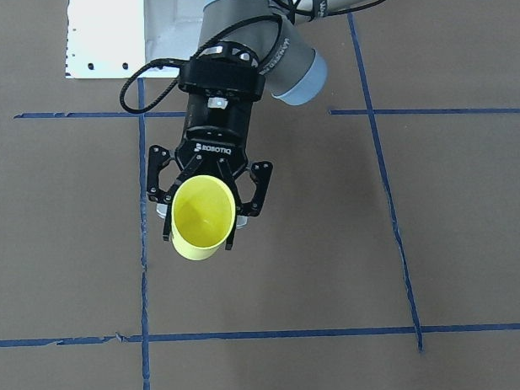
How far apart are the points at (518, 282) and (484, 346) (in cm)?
12.8
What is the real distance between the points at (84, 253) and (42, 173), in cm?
15.9
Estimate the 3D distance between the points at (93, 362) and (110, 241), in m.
0.191
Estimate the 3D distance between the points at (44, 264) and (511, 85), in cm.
89.5
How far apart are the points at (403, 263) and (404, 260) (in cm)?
0.7
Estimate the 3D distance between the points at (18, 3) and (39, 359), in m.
0.684
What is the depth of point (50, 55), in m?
1.041
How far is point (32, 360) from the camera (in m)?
0.815
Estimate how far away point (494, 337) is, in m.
0.855
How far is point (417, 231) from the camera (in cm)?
92.7
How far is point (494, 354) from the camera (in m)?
0.848
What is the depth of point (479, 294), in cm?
88.7
